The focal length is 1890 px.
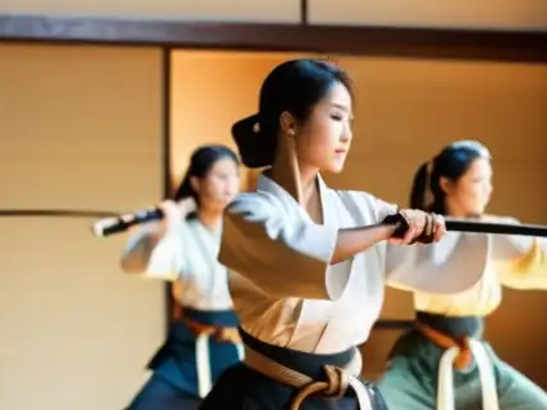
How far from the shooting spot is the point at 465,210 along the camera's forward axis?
5121mm

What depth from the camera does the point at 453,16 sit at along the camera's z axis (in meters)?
7.79

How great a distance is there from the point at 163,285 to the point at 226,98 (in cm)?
80

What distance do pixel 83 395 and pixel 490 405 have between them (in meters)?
2.41

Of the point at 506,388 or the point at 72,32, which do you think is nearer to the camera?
the point at 506,388

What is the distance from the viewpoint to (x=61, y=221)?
738cm

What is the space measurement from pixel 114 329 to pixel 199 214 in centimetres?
178

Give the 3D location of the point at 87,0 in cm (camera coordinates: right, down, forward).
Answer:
(-71, -78, 731)

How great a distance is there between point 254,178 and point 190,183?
1.95 meters

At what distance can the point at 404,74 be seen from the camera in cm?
774

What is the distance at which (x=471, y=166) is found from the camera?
16.7ft

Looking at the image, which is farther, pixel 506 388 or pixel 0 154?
pixel 0 154

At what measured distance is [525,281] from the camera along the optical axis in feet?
15.6

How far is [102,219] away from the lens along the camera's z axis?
745 centimetres

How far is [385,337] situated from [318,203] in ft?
14.1

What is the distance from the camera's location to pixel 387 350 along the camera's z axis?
7717 millimetres

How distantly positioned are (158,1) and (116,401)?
1.57 m

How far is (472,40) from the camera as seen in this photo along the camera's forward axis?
774 centimetres

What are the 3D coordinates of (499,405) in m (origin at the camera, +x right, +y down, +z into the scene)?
(0.66, 0.58, 5.48)

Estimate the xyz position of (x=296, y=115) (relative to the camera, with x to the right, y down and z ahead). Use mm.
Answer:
(41, -161, 3418)

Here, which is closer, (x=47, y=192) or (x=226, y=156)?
(x=226, y=156)
